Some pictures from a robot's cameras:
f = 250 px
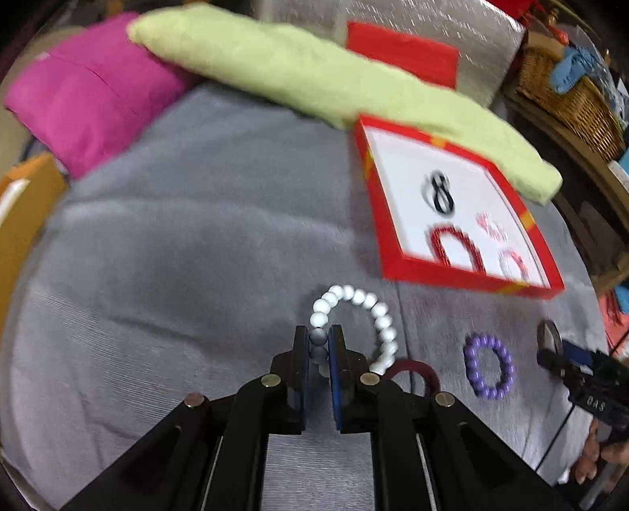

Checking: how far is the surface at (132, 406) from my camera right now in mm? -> 90
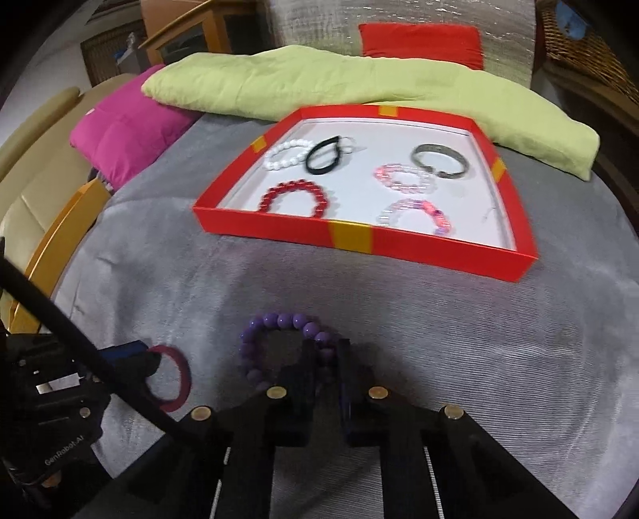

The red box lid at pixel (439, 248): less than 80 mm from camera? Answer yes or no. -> No
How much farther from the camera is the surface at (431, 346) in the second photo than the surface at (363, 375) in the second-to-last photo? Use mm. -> 47
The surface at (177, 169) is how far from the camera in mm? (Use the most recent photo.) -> 307
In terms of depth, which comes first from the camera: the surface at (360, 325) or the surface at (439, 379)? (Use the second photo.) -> surface at (439, 379)
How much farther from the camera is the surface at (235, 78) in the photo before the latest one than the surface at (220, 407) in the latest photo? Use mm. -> 141
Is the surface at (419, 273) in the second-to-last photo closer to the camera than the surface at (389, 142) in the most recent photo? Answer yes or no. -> Yes
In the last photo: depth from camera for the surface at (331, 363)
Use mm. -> 124
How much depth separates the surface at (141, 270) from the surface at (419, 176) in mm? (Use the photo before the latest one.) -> 128
